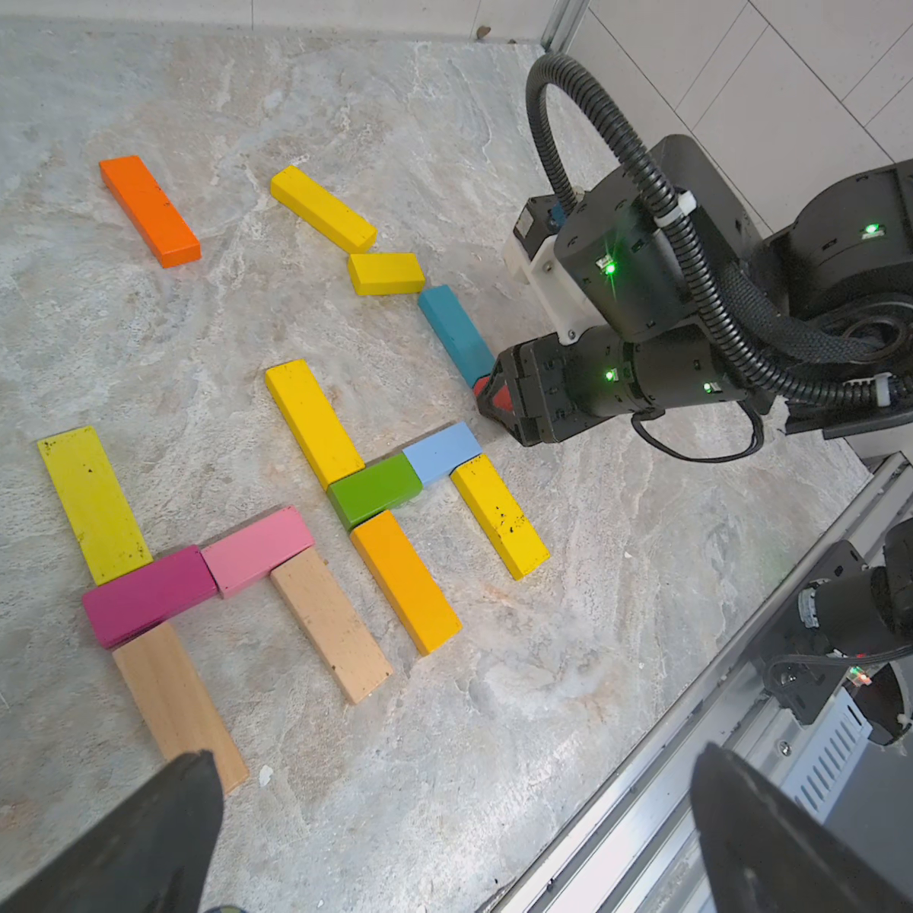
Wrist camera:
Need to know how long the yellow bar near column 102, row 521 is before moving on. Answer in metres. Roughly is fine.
0.09 m
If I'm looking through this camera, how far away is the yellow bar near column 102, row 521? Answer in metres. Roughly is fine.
0.28 m
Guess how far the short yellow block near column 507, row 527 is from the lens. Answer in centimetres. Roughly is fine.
37 cm
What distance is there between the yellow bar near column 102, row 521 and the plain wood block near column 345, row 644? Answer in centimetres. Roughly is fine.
15 cm
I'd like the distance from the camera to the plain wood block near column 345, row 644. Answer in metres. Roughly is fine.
0.30 m
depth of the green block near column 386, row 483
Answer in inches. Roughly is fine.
14 in
